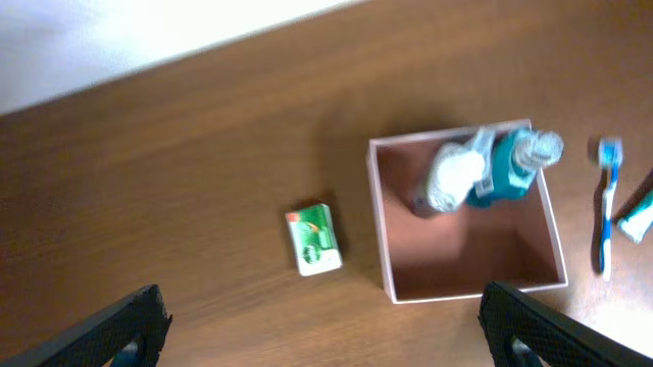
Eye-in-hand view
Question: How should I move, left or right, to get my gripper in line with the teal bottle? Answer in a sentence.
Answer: Compared with the jaws, the teal bottle is off to the right.

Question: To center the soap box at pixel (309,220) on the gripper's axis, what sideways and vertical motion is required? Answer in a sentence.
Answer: The alignment correction needed for the soap box at pixel (309,220) in the gripper frame is 0.026 m left and 0.174 m down.

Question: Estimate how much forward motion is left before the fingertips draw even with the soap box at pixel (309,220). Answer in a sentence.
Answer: Counting only the direction the gripper points, the soap box at pixel (309,220) is ahead of the jaw tips by 0.317 m.

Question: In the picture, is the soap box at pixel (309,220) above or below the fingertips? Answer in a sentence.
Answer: The soap box at pixel (309,220) appears above the fingertips in the picture.

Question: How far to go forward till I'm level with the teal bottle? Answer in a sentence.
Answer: Depth-wise, along the approach, the teal bottle lies in front of the fingers by 0.221 m.

